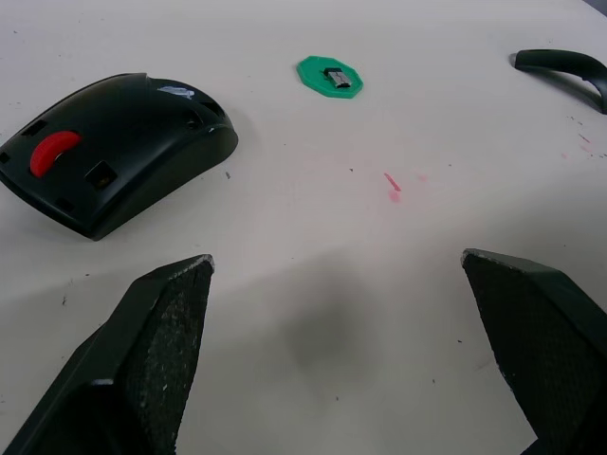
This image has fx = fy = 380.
Prompt: Estimate the distance from the camera to the spot at (56,263). Measure in cm. Round it. Digits only.
Response: 13

Prompt: Is the receiver @ (336,78) nearer the camera than the spot at (18,273) is? Yes or no?
Response: No.

Prompt: What's the depth of the spot at (285,410) in this frame? Measure in cm. Round it. Digits only.
Response: 12

Prompt: How long would a straight line from the spot at (285,410) to the spot at (317,172) be? Measure in cm. Round it. Digits only.
Response: 11

